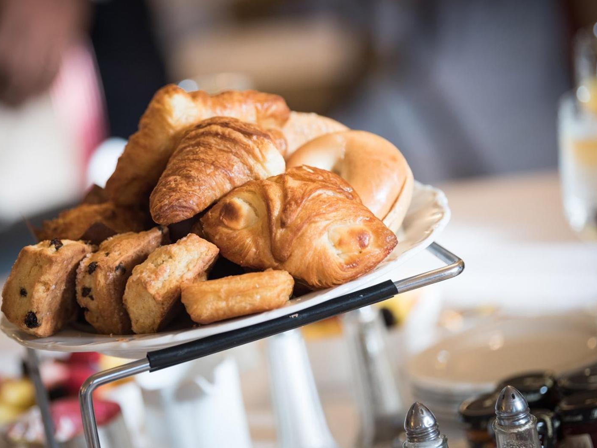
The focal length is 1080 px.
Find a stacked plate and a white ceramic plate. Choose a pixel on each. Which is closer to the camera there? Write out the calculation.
Stacked plate: pixel (514, 356), depth: about 92.5 cm
White ceramic plate: pixel (137, 347), depth: about 59.0 cm
Depths: 59.0 < 92.5
Closer: white ceramic plate
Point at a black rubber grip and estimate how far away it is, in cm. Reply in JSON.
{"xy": [270, 327], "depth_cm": 58.2}
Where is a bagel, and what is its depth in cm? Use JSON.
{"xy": [363, 170], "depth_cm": 67.7}
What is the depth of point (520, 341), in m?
0.951
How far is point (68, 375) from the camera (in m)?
0.976
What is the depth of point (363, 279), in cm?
60.3
